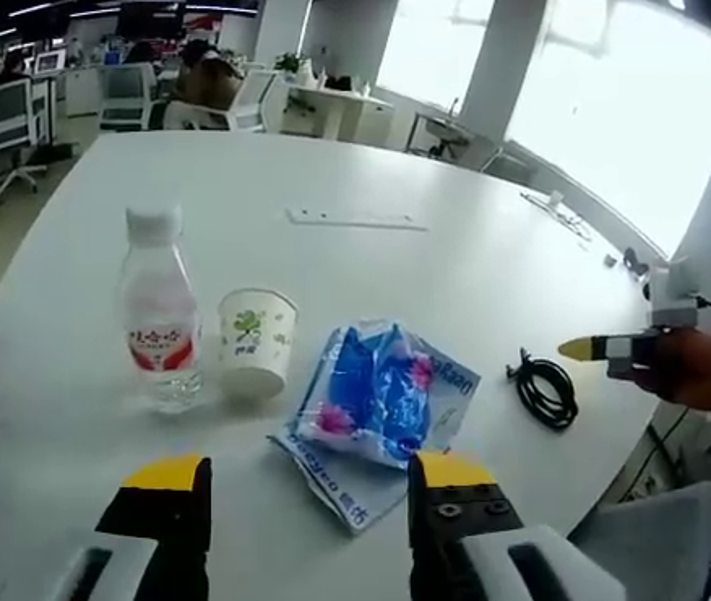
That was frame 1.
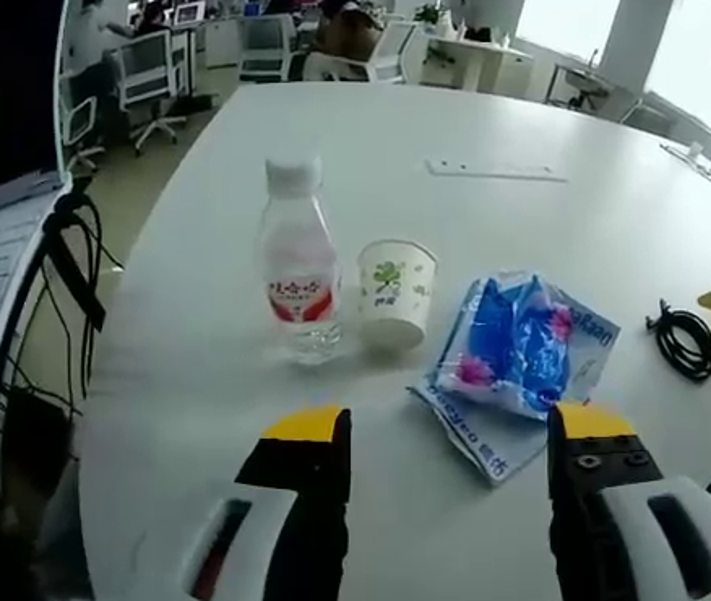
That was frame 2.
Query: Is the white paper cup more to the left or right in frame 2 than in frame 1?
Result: right
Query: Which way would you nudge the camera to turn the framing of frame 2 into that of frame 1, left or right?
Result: right
